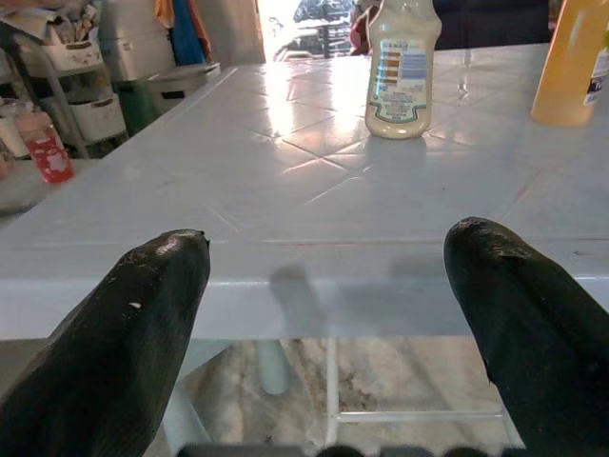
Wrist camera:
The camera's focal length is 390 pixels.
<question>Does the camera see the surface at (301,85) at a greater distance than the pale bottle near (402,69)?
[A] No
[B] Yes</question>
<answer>B</answer>
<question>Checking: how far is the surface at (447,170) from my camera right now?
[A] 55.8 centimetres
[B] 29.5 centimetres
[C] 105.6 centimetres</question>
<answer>B</answer>
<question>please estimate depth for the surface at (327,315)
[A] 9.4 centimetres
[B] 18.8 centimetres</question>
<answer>B</answer>
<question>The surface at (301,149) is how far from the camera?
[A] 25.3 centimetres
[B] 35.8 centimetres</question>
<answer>B</answer>
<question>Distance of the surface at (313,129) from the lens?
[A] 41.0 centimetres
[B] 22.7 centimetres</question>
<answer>A</answer>
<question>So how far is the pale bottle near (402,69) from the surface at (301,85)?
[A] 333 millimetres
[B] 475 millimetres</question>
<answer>A</answer>
